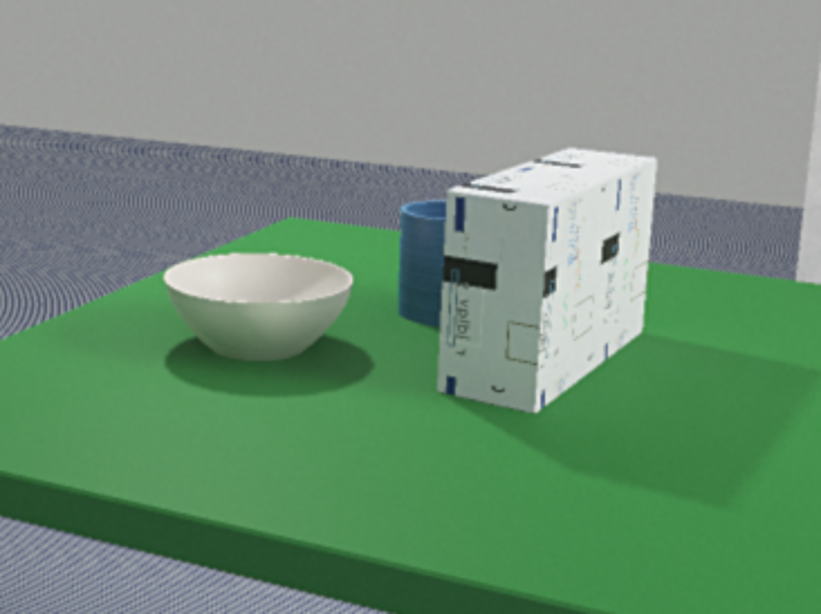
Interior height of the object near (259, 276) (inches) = 2
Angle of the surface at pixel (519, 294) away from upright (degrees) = 0
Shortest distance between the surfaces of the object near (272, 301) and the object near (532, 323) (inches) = 4
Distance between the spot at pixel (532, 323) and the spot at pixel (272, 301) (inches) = 10
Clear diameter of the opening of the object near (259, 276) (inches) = 6
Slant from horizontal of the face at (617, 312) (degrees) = 90
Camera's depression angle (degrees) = 16
